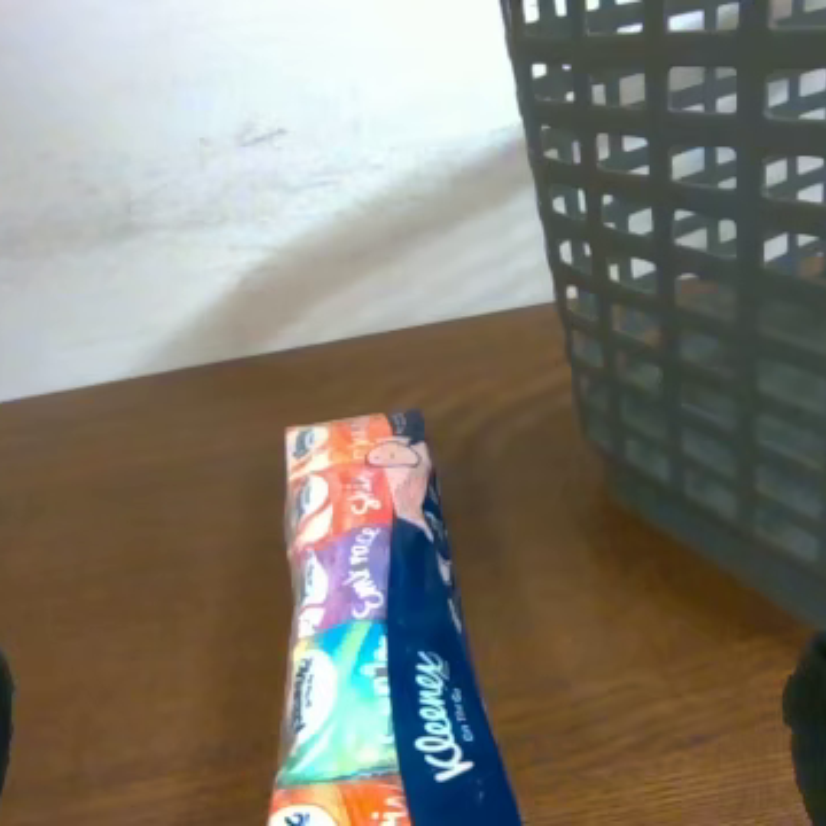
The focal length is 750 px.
whats the distance gripper tips -> the basket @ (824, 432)
A rough figure will do. Use a full sentence.
From the fingertips, the distance to the basket comes to 20 centimetres.
